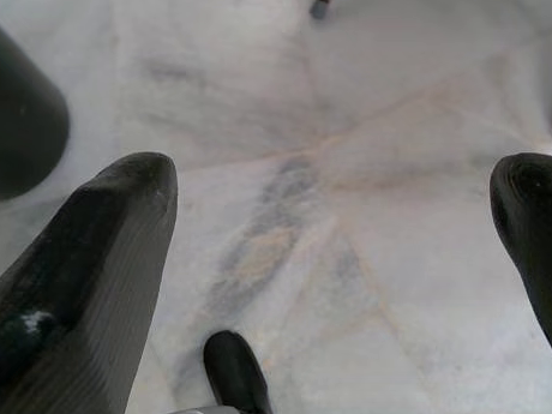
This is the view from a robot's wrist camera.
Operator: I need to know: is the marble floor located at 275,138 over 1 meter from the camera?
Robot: no
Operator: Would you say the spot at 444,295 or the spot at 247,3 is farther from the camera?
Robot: spot at 247,3
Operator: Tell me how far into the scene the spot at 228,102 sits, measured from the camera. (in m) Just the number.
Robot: 0.769
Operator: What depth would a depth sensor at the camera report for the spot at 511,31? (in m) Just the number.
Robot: 0.835
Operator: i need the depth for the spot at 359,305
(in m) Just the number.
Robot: 0.700
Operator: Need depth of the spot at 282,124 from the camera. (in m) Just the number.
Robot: 0.759
